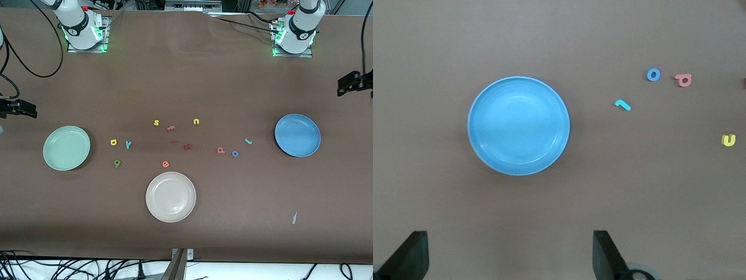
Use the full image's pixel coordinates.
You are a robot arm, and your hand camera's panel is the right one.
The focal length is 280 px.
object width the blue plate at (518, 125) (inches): 7.8
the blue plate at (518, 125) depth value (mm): 560
